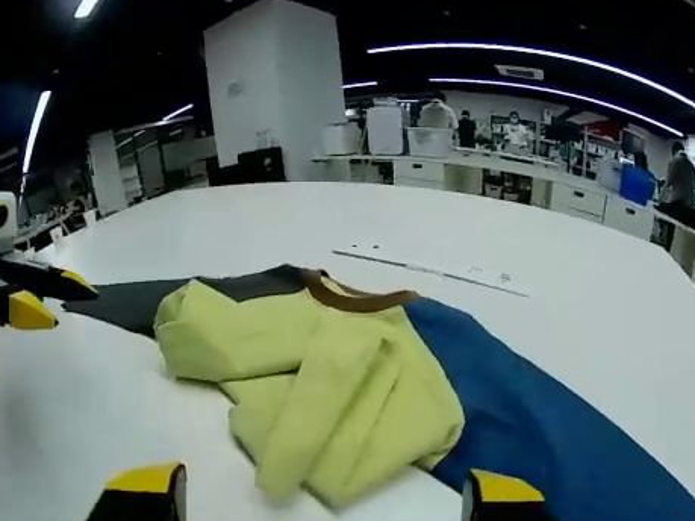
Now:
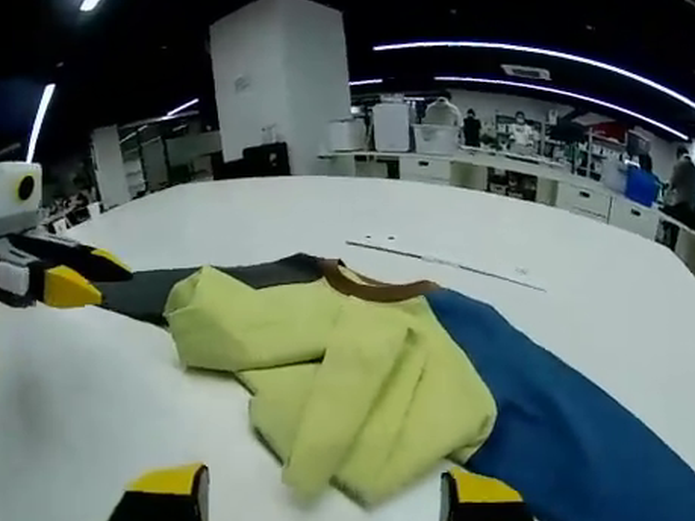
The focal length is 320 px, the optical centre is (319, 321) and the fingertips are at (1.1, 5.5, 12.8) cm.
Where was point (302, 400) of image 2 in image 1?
[277, 409]
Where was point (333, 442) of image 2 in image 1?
[303, 449]
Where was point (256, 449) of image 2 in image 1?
[235, 455]
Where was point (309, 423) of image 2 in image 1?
[282, 431]
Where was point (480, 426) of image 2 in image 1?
[447, 434]
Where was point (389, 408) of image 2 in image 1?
[359, 416]
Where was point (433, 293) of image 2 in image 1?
[413, 302]
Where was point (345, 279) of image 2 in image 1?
[327, 290]
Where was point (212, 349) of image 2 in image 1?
[198, 361]
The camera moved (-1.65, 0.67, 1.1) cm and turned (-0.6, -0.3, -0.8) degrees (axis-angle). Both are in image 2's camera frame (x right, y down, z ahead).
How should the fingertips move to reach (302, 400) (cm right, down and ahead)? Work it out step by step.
Match in image 1: (277, 409)
Lens distortion: small
Without the rotation = (277, 409) rotated by (0.6, 0.3, 0.8) degrees = (278, 405)
Shift in x = 278 − 302 = -24 px
Pixels from centre = 278 − 319 = -41 px
Depth = (focal length × move right − pixels from centre × move ahead) / shift = (320 × (-1.65) − (-41) × 1.1) / (-24) = (-528 − (-45.1)) / (-24) = -482.9 / (-24) = 20.1 cm
Right of the camera = (x − centre x) × depth / focal length = (302 − 319) × 20.1 / 320 = -1.1 cm
Down from the camera = (y − centre y) × depth / focal length = (400 − 321) × 20.1 / 320 = 5.0 cm
Offset = (right, down, depth) − fingertips = (-1.1, 5.0, 20.1) − (1.1, 5.5, 12.8) = (-2.2, -0.5, 7.3) cm
If I closed now, would that point be between the fingertips? no
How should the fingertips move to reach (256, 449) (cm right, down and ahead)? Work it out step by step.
Match in image 1: (235, 455)
Lens distortion: too large to triangulate
Depth ≈ 17.9 cm
Right of the camera ≈ -3.8 cm
Down from the camera ≈ 7.7 cm
Offset = (right, down, depth) − fingertips = (-3.8, 7.7, 17.9) − (1.1, 5.5, 12.8) = (-4.9, 2.2, 5.1) cm
If I closed now, would that point be between the fingertips? no
